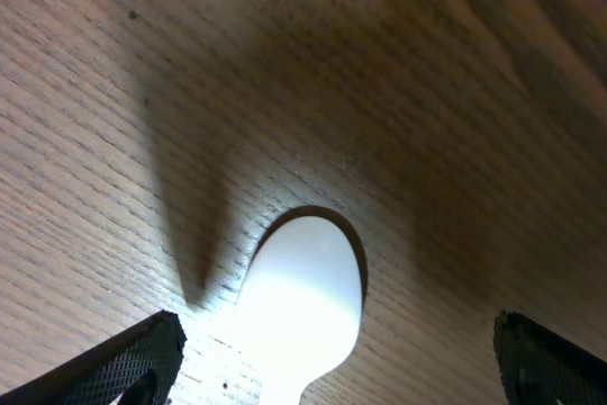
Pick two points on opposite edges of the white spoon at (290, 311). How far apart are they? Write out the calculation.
Real span ≈ 3.4 cm
Edges: (236, 311), (361, 311)
Span in pixels = 361 - 236 = 125 px
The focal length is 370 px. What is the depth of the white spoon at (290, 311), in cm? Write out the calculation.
Distance from the camera = focal length * real span / span in pixels = 370 * 3.4 / 125 = 10.1 cm
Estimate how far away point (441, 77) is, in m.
0.080
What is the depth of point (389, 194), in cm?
9.1
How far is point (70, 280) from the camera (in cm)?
10.2
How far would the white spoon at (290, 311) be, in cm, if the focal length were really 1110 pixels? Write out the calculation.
Distance from the camera = focal length * real span / span in pixels = 1110 * 3.4 / 125 = 30.2 cm
